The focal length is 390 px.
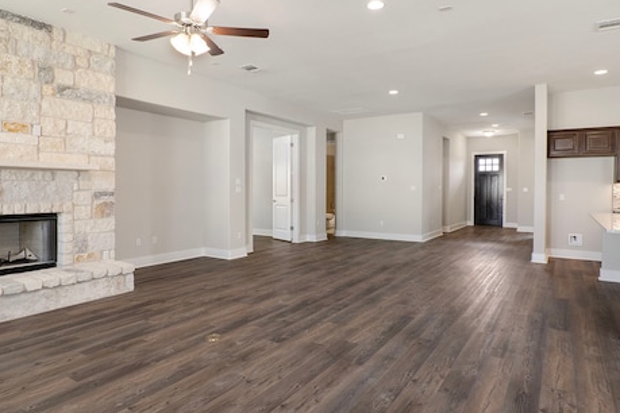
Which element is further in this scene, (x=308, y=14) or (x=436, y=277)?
(x=436, y=277)

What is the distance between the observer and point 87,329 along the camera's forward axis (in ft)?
11.2

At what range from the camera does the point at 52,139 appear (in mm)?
4283

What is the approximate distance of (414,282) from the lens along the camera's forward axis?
523 cm

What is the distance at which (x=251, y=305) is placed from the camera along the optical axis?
4174 millimetres

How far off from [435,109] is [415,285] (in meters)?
4.95

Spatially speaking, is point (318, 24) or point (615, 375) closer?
point (615, 375)

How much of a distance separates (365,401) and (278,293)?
240 cm

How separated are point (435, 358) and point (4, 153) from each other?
4498 mm

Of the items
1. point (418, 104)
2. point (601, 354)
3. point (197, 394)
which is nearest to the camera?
point (197, 394)

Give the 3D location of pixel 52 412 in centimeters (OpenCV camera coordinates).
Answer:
(-145, 115, 221)

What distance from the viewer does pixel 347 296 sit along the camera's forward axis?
4.58 metres

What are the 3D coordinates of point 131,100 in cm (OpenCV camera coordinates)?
(-245, -146, 527)

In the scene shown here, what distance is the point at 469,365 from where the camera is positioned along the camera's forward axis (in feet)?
9.30

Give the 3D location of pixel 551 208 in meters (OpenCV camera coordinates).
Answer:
(4.44, 0.03, 7.19)

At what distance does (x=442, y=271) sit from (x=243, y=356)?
389cm

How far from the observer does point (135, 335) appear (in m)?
3.32

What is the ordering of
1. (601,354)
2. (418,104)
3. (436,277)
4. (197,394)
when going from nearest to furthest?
(197,394) → (601,354) → (436,277) → (418,104)

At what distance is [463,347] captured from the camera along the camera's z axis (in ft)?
10.3

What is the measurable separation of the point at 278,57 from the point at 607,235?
5.26 m

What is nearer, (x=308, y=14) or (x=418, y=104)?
(x=308, y=14)

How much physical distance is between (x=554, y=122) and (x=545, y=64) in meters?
1.99

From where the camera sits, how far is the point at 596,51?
4.84 meters
